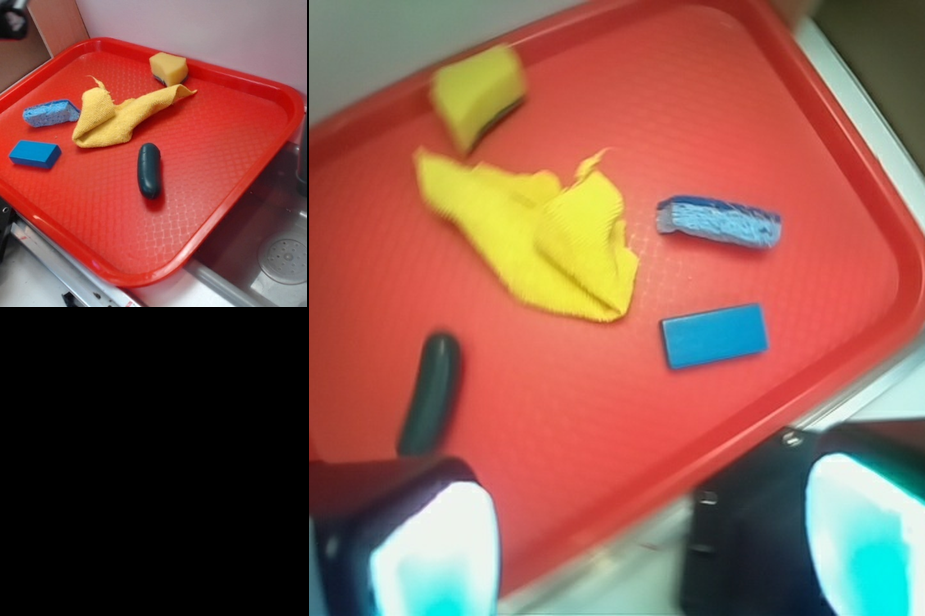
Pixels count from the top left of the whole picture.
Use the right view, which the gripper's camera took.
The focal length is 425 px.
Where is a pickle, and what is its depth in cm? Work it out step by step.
Location: (431, 391)
Opposite edges: (414, 391), (455, 403)
Size in pixels = √((455 − 414)² + (403 − 391)²) = 43 px
Real size ≈ 2.2 cm
Distance = focal length × real size / size in pixels = 425 × 2.2 / 43 = 21.7 cm
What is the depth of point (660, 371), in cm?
26.1
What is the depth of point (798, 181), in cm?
29.2
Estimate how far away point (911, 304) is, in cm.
27.9
